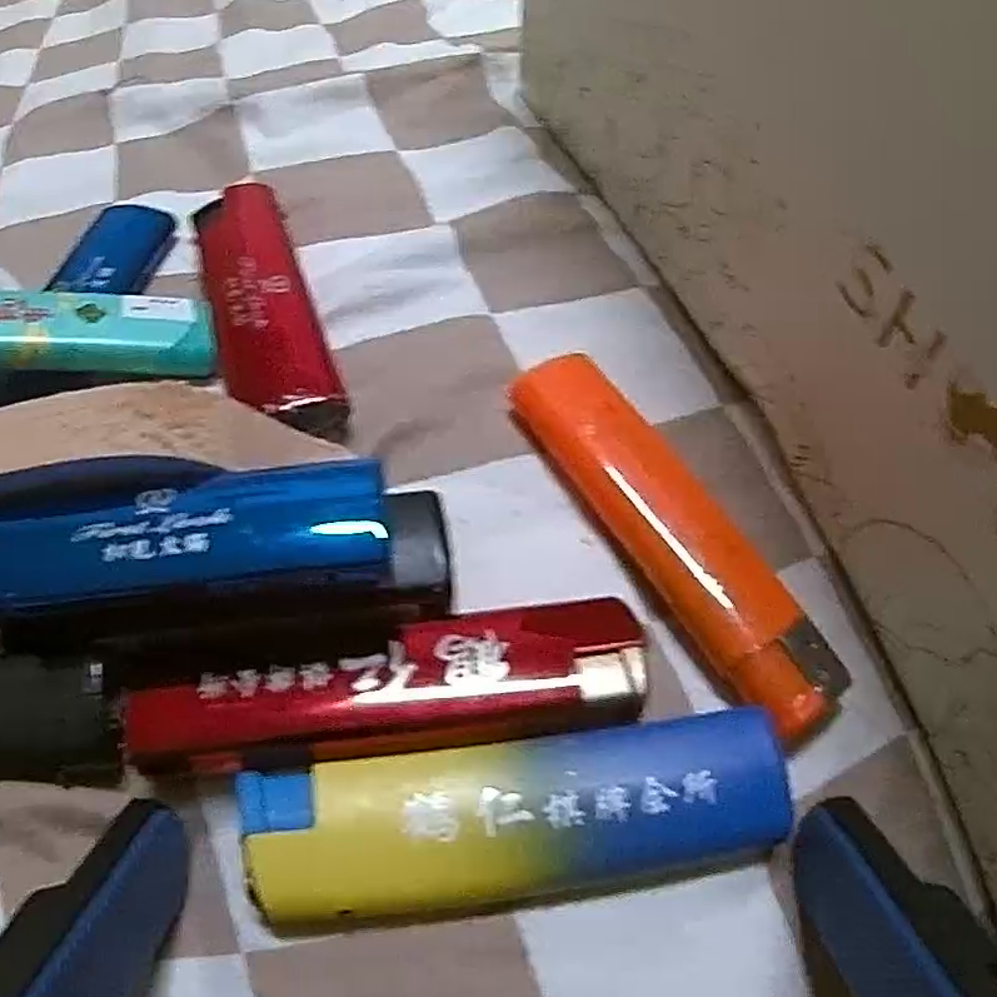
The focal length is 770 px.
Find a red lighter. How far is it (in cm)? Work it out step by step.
Location: (541, 669)
Edges: (379, 648), (392, 751)
Size in the image = √((392 − 379)² + (751 − 648)²) = 104 px
Actual size ≈ 1.5 cm
Distance from the camera = focal length × actual size ÷ size in the image = 770 × 1.5 ÷ 104 = 11.1 cm
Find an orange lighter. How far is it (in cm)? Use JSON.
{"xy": [609, 454], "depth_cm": 13.5}
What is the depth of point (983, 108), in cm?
6.7
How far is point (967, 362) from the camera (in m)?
0.09
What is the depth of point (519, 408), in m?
0.14
